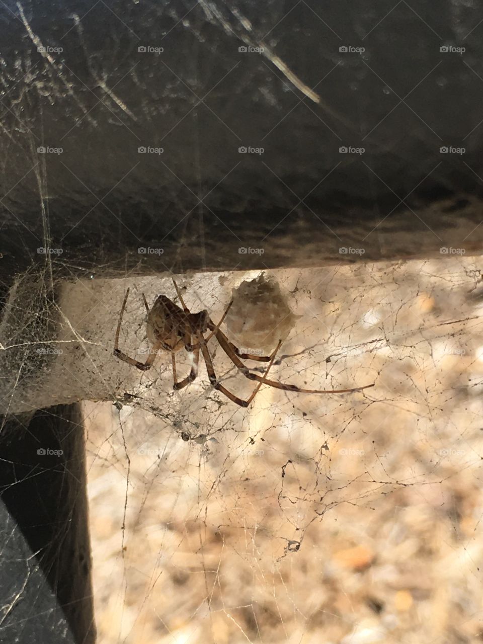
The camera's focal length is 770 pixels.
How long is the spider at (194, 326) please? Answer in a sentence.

The estimate for the length of the spider at (194, 326) is 3.5 cm.

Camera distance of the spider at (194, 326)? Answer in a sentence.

Measured from the camera, the spider at (194, 326) is 10.2 cm away.

